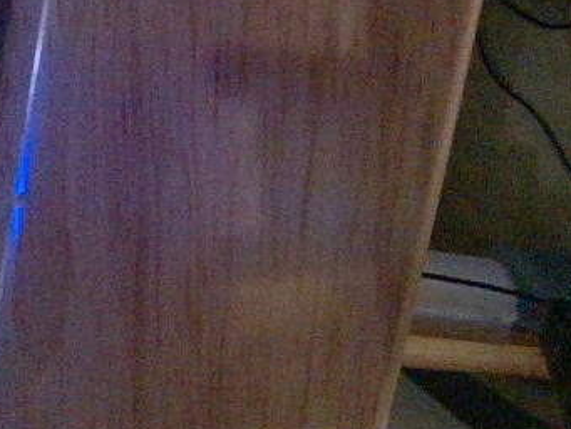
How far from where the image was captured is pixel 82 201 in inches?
2.56

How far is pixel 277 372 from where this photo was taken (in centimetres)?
7.4

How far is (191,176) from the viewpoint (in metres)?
0.07

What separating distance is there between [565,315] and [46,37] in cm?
8.2

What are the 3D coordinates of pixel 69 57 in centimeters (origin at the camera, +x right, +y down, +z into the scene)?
(-2.1, -1.5, 6.2)

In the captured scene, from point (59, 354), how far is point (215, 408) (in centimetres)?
1.8

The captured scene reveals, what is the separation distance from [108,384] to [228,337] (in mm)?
13

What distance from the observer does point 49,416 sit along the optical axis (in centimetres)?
6.8

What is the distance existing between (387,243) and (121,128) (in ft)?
0.10

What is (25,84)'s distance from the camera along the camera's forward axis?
0.06 meters

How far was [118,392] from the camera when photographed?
69mm

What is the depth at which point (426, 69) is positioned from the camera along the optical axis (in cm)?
7.2

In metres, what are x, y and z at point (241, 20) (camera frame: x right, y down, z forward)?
(-0.004, -0.019, 0.066)

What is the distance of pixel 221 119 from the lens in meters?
0.07

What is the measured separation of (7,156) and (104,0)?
0.02 metres

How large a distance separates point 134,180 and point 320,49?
0.076 ft

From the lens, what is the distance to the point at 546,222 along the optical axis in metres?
0.89

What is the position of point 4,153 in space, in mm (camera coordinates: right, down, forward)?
(-28, -6, 63)
